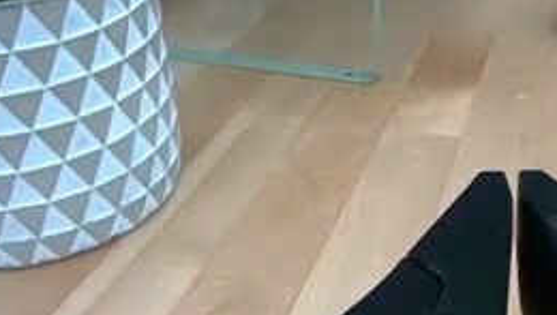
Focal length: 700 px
**Depth estimate for the spot at pixel (429,191), please.
1: 360 millimetres
2: 165 millimetres
3: 75 millimetres**
1

**Please give distance of the spot at pixel (121,82) from the spot at pixel (123,9).
1: 32 millimetres
2: 16 millimetres**
1

**The spot at pixel (26,39) and the spot at pixel (335,133): which one is nearer to the camera?
1: the spot at pixel (26,39)
2: the spot at pixel (335,133)**
1

**For this image, determine the depth of the spot at pixel (121,82).
1: 165 millimetres
2: 1199 millimetres
3: 319 millimetres
4: 619 millimetres**
3

**How far is the spot at pixel (429,191) away from the spot at pixel (245,67)?
1: 266 millimetres
2: 187 millimetres
3: 380 millimetres**
2

